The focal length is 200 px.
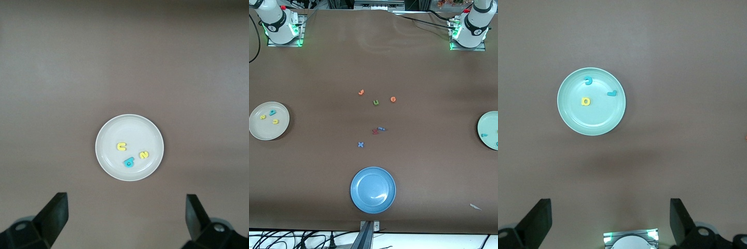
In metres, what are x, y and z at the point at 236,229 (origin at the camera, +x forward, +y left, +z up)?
(0.596, -0.351, -0.332)

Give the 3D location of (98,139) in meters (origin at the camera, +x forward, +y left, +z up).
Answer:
(0.591, 0.073, -0.043)

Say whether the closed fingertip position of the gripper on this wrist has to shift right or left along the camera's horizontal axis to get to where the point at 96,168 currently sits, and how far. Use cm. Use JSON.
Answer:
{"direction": "left", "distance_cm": 8.7}

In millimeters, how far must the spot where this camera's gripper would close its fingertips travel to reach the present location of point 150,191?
478

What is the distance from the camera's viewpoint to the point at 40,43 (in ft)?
1.947

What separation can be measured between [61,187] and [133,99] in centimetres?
34.9

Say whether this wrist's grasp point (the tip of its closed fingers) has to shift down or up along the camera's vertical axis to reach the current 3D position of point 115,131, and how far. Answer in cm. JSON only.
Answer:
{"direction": "up", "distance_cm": 4.0}

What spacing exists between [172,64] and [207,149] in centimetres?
27.3

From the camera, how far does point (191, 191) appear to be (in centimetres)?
60.0

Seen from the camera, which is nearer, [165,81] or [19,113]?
[165,81]

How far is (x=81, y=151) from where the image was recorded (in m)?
0.619

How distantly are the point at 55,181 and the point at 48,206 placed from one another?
0.547 meters

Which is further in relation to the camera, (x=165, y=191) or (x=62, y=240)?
(x=62, y=240)

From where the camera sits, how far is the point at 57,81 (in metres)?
0.601

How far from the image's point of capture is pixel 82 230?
0.647 meters

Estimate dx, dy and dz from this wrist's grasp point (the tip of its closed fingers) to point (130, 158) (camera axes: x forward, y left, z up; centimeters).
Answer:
(43.8, -1.4, -4.3)

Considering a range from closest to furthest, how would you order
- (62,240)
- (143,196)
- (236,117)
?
(236,117), (143,196), (62,240)

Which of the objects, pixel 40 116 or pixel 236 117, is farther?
pixel 40 116

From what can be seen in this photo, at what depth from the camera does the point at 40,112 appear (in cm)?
61.7

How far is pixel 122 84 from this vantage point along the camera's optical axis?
585 mm

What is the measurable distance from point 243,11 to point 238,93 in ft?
0.753

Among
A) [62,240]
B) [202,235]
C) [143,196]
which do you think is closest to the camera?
[202,235]

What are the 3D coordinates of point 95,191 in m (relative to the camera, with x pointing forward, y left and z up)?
(0.629, 0.088, -0.206)

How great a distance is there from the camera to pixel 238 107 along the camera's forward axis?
561 mm

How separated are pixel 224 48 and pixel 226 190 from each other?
424 millimetres

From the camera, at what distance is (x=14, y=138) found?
63.3 centimetres

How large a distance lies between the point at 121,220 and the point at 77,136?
0.978 ft
